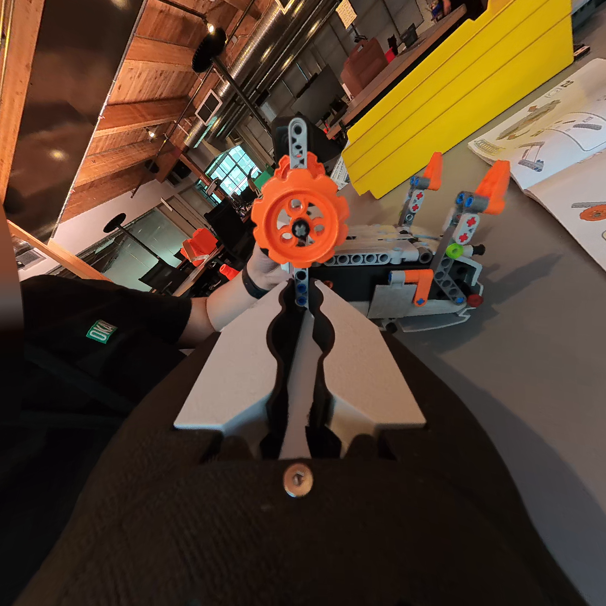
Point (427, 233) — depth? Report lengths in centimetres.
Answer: 18.1 cm or so.
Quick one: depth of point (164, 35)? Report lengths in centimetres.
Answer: About 415.5 cm.
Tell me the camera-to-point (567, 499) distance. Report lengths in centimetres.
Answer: Estimated at 9.6 cm.
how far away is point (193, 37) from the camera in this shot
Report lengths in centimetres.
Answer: Around 469.3 cm.
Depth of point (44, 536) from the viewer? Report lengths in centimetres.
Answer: 20.0 cm, roughly.
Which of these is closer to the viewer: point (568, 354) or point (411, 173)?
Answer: Point (568, 354), it seems.
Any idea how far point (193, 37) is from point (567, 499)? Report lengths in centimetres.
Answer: ~710.2 cm
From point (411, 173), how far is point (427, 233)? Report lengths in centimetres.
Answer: About 29.0 cm.
